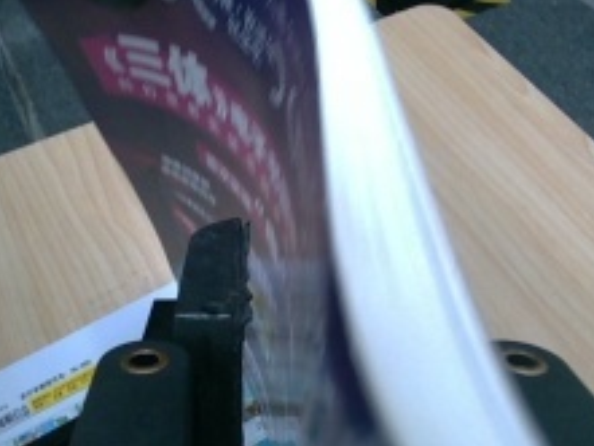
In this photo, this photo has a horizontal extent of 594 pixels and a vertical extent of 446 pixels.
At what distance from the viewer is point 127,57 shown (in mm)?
149

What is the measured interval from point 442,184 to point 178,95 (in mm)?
311

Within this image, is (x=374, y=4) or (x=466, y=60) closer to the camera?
(x=466, y=60)

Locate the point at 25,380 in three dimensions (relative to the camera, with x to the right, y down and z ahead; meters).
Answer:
(-0.152, 0.088, 0.313)

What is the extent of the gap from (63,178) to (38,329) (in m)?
0.117

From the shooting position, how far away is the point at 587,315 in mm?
380

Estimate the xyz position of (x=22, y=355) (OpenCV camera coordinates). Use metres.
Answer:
(-0.165, 0.080, 0.337)

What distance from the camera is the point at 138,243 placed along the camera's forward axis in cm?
38.6

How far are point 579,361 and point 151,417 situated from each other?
1.179ft

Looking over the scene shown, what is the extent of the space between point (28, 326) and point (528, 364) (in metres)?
0.339

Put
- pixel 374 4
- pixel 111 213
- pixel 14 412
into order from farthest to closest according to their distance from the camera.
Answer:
pixel 374 4
pixel 111 213
pixel 14 412

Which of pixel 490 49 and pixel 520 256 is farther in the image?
pixel 490 49

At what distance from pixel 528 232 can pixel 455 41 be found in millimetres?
194

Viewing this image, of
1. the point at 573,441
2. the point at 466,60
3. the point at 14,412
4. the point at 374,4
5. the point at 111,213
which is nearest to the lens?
the point at 573,441

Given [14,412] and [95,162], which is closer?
[14,412]

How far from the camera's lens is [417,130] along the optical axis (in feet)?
1.497

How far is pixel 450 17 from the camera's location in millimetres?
534

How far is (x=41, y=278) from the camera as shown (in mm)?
365

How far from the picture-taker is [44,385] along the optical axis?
1.025ft

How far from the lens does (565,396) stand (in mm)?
68

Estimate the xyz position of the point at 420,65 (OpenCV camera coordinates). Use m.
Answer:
(0.101, -0.131, 0.496)

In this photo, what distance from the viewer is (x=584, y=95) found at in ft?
4.437

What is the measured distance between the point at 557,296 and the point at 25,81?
125.9cm
